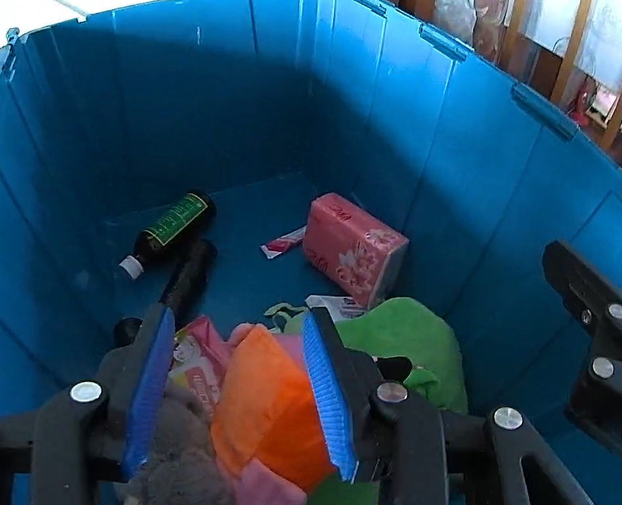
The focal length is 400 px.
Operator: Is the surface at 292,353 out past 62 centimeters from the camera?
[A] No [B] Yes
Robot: [A]
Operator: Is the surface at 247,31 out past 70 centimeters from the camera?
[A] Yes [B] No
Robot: [B]
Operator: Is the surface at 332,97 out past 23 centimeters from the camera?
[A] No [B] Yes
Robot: [B]
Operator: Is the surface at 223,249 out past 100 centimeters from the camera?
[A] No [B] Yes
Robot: [A]
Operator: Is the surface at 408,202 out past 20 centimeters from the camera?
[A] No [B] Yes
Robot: [B]
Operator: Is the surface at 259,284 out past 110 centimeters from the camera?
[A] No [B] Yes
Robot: [A]
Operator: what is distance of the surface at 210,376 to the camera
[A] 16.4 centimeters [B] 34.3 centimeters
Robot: [B]
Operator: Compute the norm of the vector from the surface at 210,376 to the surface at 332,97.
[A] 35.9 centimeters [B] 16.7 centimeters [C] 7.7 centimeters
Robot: [A]
